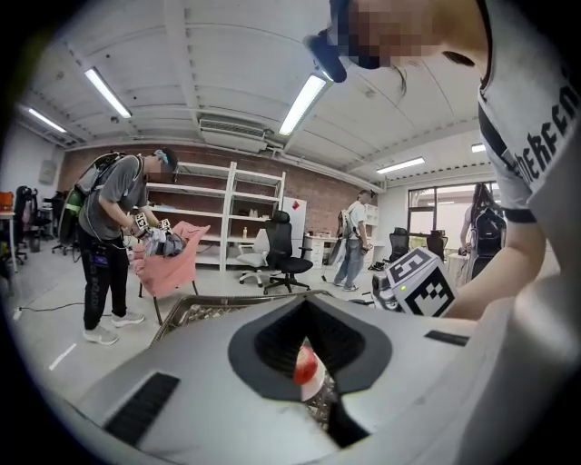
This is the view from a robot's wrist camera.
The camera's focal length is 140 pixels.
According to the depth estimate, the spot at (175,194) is 2.1 m from the camera.
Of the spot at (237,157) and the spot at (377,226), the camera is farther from the spot at (377,226).
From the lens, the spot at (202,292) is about 1.3 m away.
